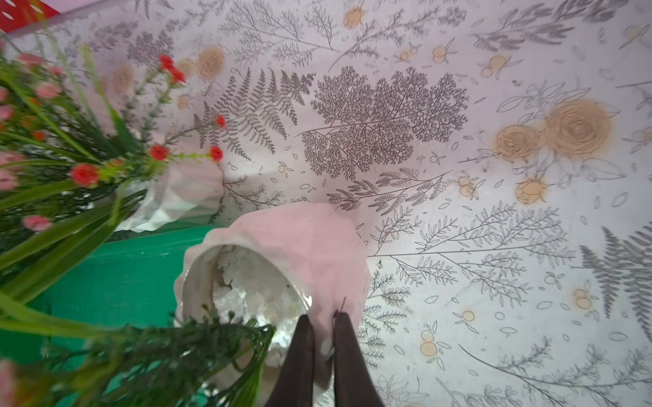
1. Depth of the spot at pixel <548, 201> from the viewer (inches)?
Looks like 7 inches.
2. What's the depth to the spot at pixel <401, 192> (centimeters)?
The spot at pixel <401, 192> sits about 21 centimeters away.
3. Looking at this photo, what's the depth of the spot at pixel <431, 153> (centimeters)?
Roughly 21 centimeters.
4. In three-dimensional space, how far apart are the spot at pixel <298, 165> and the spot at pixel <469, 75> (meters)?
Just about 0.17 meters.
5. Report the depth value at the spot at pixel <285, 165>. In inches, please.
It's 10 inches away.
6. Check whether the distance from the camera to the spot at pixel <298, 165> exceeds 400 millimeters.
No
